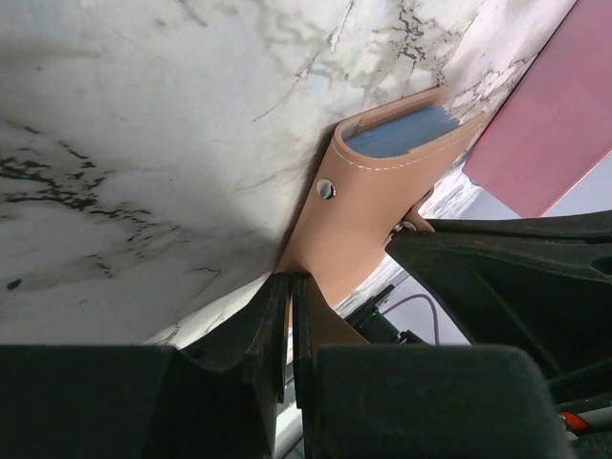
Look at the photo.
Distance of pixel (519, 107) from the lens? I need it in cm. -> Pixel (519, 107) sits 26.1 cm from the camera.
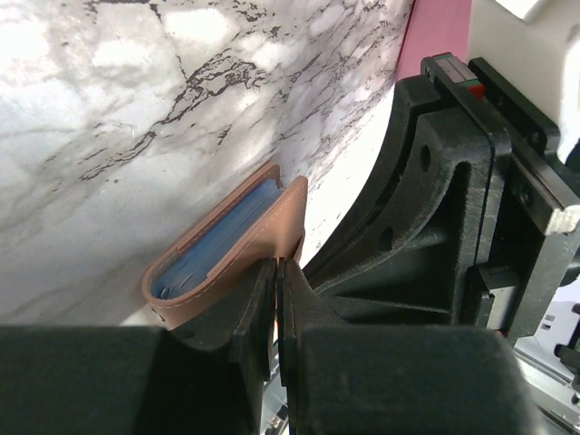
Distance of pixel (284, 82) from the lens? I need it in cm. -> Pixel (284, 82) sits 13.2 cm from the camera.
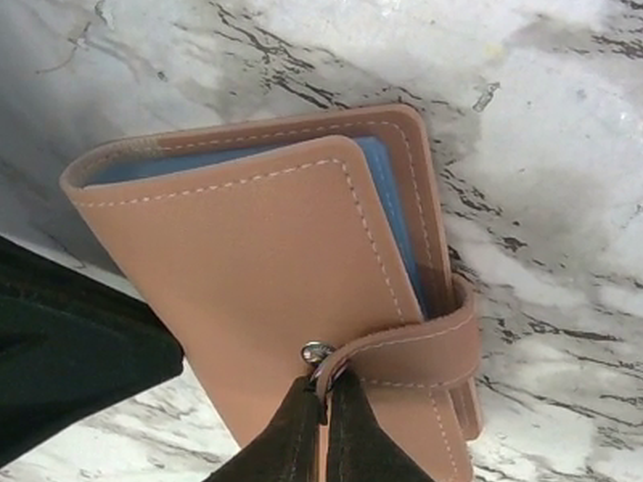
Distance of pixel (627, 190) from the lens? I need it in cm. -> Pixel (627, 190) sits 12.0 cm from the camera.
